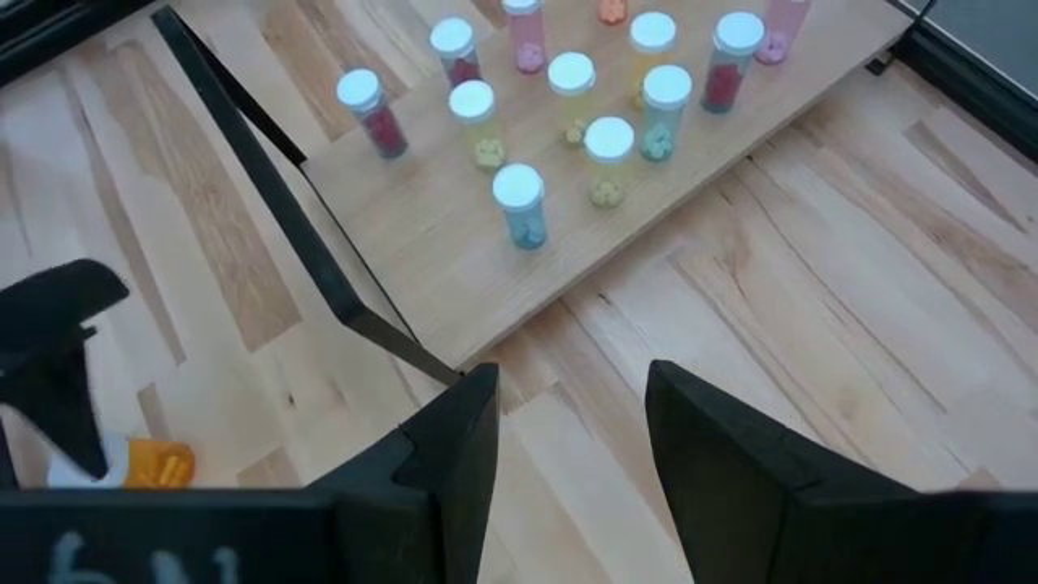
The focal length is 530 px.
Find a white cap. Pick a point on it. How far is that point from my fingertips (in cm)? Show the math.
Where the fingertips would meet: at (579, 381), depth ≈ 10.9 cm
White cap: at (610, 132), depth ≈ 29.1 cm
Ahead = object depth − fingertip depth = 29.1 − 10.9 = 18.2 cm
Right of the fingertips ≈ 3.5 cm
Down from the fingertips ≈ -10.7 cm
Straight-line distance = √(ahead² + right² + down²) = √(18.2² + 3.5² + (-10.7)²) = 21.4 cm
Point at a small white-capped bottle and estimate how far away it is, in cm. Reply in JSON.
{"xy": [571, 70], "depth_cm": 30.9}
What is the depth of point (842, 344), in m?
0.343
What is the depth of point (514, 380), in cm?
35.9
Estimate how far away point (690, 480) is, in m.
0.082
